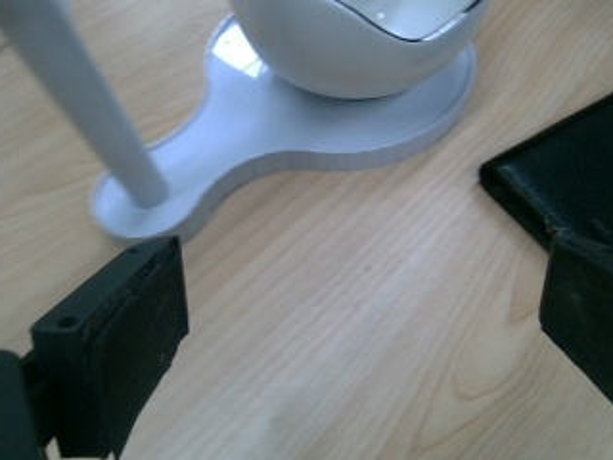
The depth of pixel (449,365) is 174mm.
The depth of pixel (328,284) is 196mm.
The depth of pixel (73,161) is 244mm.
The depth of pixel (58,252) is 214mm.
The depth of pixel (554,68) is 261mm.
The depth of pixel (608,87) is 250mm.
